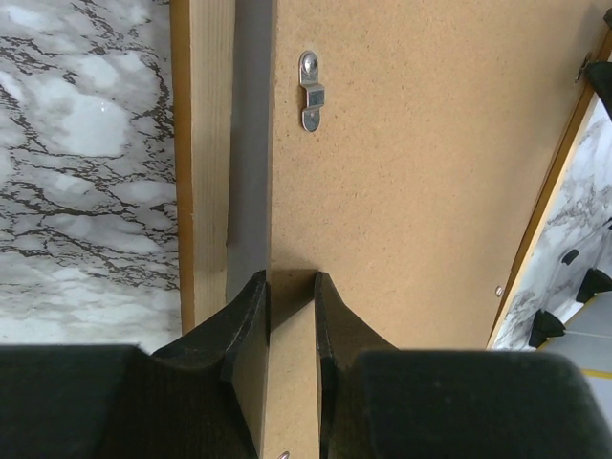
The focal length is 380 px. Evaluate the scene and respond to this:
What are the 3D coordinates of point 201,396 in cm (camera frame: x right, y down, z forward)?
(-1.5, 2.2, 5.2)

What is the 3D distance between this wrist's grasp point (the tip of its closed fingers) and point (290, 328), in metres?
0.02

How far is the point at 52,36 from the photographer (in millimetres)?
112

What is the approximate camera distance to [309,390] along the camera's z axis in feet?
0.57

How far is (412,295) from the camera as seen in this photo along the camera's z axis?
0.731 ft

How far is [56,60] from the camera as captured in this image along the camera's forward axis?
0.12 metres

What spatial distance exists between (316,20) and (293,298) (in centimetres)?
9.6

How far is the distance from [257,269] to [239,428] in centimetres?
6.9

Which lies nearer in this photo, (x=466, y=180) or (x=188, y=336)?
(x=188, y=336)

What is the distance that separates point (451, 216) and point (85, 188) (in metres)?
0.19

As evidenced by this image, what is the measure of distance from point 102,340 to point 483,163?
225mm

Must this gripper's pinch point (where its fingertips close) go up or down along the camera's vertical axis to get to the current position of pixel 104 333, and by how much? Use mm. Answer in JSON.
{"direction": "down", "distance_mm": 25}

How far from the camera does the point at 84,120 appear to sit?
12.5cm

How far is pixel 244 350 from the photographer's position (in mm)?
80

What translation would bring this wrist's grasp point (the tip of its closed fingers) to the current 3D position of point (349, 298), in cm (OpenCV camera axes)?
(2.6, 1.1, 2.6)

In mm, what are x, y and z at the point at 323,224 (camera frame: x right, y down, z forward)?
(5, -4, 143)

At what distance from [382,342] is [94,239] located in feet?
0.39

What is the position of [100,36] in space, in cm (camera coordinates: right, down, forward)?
(-6.7, -6.3, 11.8)

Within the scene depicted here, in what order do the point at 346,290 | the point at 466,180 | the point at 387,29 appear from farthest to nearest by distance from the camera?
the point at 466,180 > the point at 346,290 > the point at 387,29

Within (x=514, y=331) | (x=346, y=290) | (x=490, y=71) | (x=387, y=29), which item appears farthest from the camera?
(x=514, y=331)

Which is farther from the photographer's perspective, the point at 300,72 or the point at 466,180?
the point at 466,180

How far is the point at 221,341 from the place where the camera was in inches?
3.22

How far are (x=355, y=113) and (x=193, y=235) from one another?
0.07 meters

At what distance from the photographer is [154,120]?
0.14 m

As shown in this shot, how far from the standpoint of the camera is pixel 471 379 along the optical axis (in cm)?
3.3

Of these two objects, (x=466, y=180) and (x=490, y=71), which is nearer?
(x=490, y=71)

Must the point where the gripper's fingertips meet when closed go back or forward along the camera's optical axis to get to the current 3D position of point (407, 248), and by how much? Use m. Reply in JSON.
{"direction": "forward", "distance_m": 0.048}
